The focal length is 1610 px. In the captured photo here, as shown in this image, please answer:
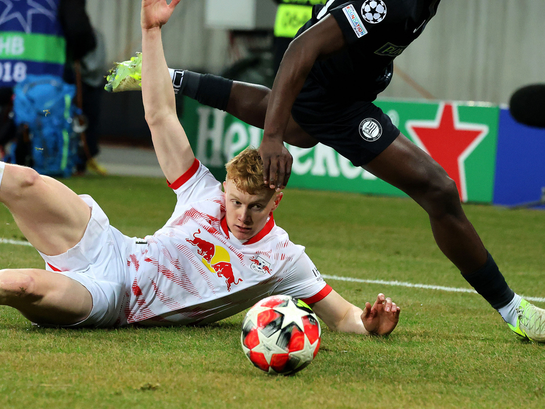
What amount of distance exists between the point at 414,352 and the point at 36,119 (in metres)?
13.1

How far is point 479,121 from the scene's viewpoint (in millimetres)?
18299

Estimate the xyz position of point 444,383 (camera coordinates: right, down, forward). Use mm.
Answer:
(552, 573, 5145)

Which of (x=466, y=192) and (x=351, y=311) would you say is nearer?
(x=351, y=311)

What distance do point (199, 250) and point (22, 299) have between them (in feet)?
3.09

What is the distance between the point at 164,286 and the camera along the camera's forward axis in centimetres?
623

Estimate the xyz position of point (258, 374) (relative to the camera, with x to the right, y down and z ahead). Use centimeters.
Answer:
(-5, 54, 514)

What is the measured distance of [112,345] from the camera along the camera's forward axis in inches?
224

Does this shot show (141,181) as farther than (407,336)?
Yes

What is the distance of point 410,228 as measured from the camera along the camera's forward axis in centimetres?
1466

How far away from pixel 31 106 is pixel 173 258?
12.6 metres

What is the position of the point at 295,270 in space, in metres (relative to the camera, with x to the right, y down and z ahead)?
(0.09, 0.26, 6.44)

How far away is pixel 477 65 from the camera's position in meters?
30.1

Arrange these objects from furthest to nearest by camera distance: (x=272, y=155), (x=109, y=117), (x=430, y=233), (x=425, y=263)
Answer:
(x=109, y=117)
(x=430, y=233)
(x=425, y=263)
(x=272, y=155)

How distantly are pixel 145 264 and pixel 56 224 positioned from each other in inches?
18.7

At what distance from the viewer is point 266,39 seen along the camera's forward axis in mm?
31361

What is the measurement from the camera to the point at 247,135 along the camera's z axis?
770 inches

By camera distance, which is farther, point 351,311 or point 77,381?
point 351,311

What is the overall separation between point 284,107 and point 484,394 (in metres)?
1.48

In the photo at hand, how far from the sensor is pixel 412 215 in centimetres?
1640

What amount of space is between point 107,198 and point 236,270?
10334 millimetres

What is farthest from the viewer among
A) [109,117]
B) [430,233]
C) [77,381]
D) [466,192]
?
[109,117]

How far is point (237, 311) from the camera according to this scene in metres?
6.65
